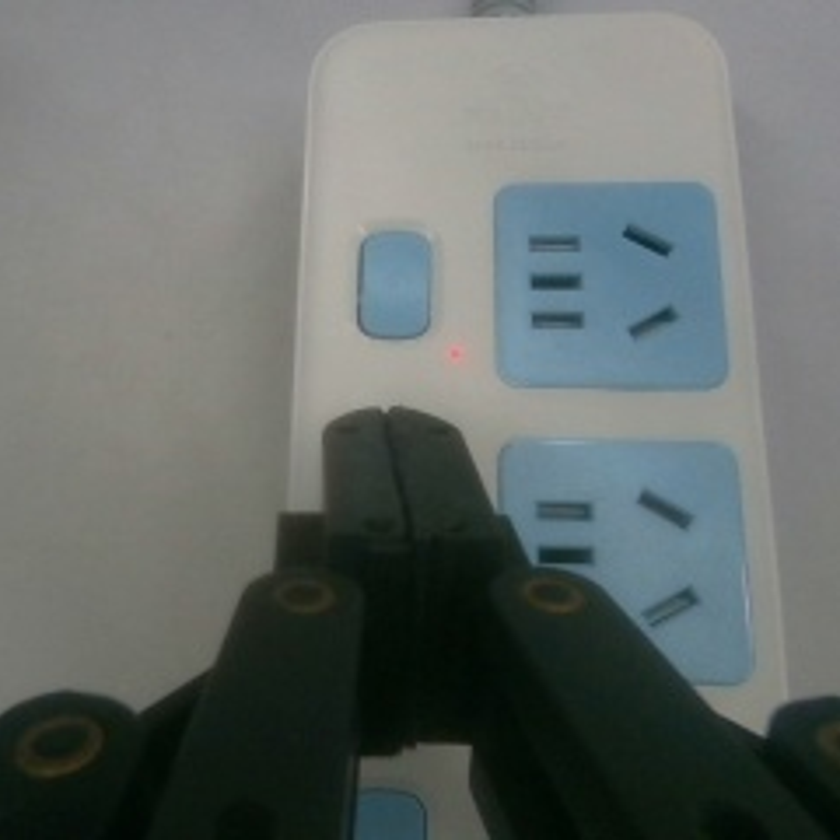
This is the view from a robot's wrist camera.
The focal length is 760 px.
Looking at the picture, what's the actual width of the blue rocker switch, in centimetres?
1.1
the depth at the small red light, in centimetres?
11.6
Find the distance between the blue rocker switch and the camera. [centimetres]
12.0
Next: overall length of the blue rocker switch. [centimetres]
1.7
